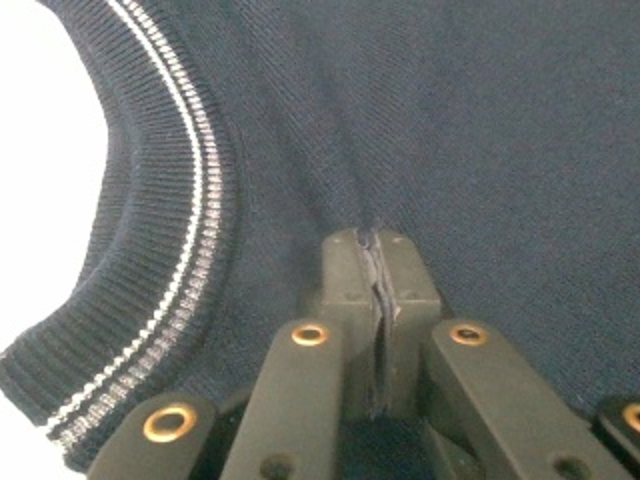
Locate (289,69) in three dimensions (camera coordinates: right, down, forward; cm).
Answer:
(-1.0, -5.5, 14.0)

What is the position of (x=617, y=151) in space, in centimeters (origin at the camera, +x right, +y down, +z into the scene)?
(11.4, -3.4, 16.5)

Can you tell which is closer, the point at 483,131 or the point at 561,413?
the point at 561,413

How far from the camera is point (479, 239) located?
0.491ft

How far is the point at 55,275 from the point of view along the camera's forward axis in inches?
4.61

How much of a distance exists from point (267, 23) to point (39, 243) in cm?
9.8

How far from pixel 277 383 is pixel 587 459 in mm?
39

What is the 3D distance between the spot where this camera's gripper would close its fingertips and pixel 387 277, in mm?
28

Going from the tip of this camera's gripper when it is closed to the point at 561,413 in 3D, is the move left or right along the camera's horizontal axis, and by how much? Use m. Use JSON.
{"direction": "right", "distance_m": 0.021}

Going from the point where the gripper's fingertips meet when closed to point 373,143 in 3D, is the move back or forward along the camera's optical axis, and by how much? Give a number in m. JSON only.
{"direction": "forward", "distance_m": 0.031}

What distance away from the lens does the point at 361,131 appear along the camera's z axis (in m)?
0.144

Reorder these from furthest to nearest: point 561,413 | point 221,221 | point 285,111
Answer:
point 285,111 → point 221,221 → point 561,413

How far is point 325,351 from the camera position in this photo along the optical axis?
6.8 cm

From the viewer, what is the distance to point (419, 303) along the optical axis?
7.8cm

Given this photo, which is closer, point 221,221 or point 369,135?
point 221,221

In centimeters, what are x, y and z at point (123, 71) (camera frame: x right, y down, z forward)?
(-5.5, -4.8, 12.2)

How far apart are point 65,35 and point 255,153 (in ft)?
0.311

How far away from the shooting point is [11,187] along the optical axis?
0.133 metres

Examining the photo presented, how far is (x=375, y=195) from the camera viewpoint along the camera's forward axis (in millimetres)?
139

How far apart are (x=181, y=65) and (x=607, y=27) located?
0.553 ft

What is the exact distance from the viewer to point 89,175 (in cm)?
12.0

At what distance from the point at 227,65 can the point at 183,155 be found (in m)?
0.036

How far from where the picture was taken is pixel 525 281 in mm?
148

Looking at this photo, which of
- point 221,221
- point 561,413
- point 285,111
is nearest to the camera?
point 561,413

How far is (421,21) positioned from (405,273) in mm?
122

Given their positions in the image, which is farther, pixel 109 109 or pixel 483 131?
pixel 483 131

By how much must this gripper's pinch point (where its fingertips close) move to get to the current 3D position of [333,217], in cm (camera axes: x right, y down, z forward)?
(-0.6, -1.4, 1.6)
